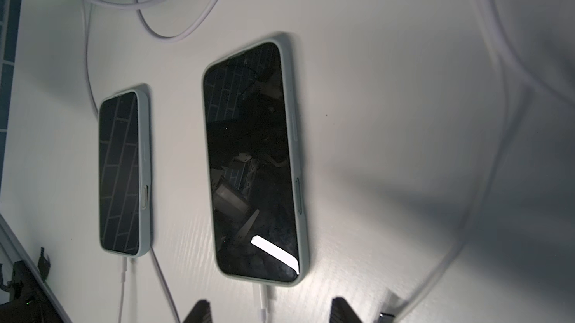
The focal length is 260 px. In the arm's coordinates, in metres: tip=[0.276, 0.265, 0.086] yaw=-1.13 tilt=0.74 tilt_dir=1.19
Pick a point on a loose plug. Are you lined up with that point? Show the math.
Loose plug: pixel (385, 319)
Where the gripper would land if lowered vertically: (328, 253)
Gap right in the image ≈ 0.031 m
Gap up in the image ≈ -0.027 m
Image right, in the arm's axes = (cos(yaw), sin(yaw)) = (cos(-1.13), sin(-1.13)) = (0.427, -0.904)
Image up, in the arm's axes = (-sin(yaw), cos(yaw)) = (0.904, 0.427)
Move = gap right · image right + gap up · image up = 0.031 · (0.427, -0.904) + (-0.027) · (0.904, 0.427) = (-0.011, -0.040) m
Target = tip + move = (0.276, 0.265) + (-0.011, -0.040) = (0.265, 0.225) m
Distance to move = √((-0.011)² + (-0.040)²) = 0.041 m
Lined up (within 0.02 m)? 0.041 ≥ 0.02, so no
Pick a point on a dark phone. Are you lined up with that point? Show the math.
Dark phone: pixel (251, 160)
Where the gripper would land if lowered vertically: (328, 253)
Gap right in the image ≈ -0.051 m
Gap up in the image ≈ 0.053 m
Image right, in the arm's axes = (cos(yaw), sin(yaw)) = (cos(-1.13), sin(-1.13)) = (0.427, -0.904)
Image up, in the arm's axes = (-sin(yaw), cos(yaw)) = (0.904, 0.427)
Move = gap right · image right + gap up · image up = -0.051 · (0.427, -0.904) + 0.053 · (0.904, 0.427) = (0.026, 0.069) m
Target = tip + move = (0.276, 0.265) + (0.026, 0.069) = (0.302, 0.334) m
Distance to move = √(0.026² + 0.069²) = 0.074 m
Lined up (within 0.02 m)? 0.074 ≥ 0.02, so no
